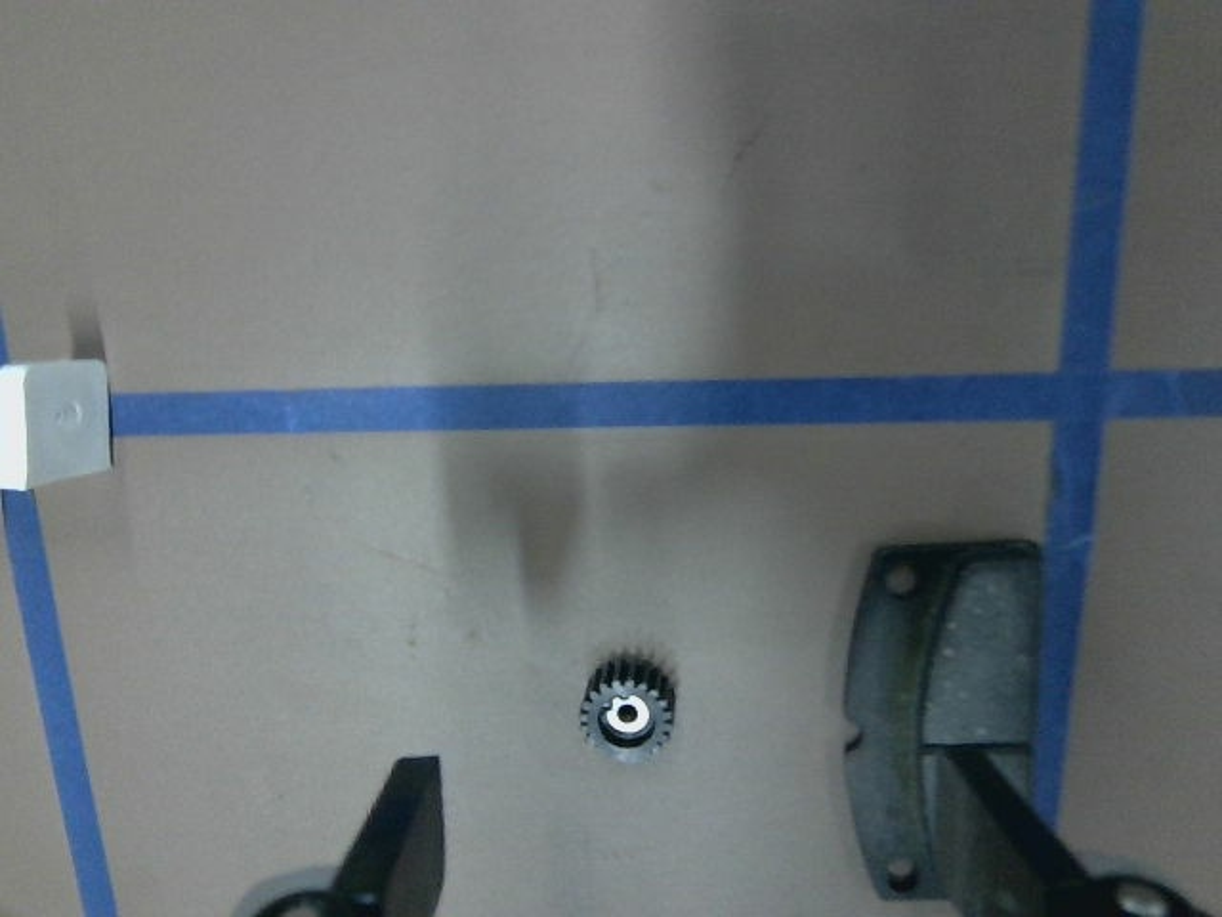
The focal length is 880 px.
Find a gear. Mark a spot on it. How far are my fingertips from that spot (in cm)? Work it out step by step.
Where the fingertips would meet: at (684, 779), depth: about 16.0 cm
Gear: at (631, 692), depth: about 21.1 cm
Ahead = object depth - fingertip depth = 21.1 - 16.0 = 5.1 cm
Right of the fingertips: about -0.9 cm
Down from the fingertips: about -0.2 cm
Straight-line distance = sqrt(ahead^2 + right^2 + down^2) = sqrt(5.1^2 + (-0.9)^2 + (-0.2)^2) = 5.2 cm
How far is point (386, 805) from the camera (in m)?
0.129
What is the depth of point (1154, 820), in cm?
21.9
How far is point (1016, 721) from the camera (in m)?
0.198
